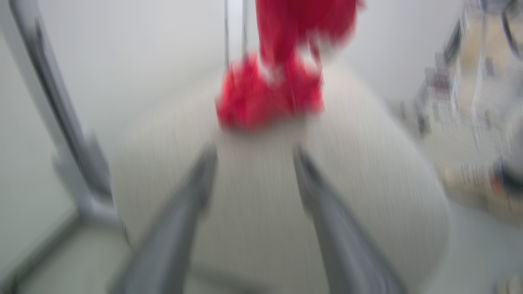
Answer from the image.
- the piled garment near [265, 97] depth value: 11 in.
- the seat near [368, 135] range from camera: 13 in.
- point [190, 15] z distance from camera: 35 in.
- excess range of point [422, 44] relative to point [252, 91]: 32 in.
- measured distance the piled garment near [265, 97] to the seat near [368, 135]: 7 in.
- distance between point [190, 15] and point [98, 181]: 30 in.
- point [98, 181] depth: 22 in.
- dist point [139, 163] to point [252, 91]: 8 in.
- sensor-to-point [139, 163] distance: 12 in.
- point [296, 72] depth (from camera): 11 in.
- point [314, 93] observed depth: 13 in.
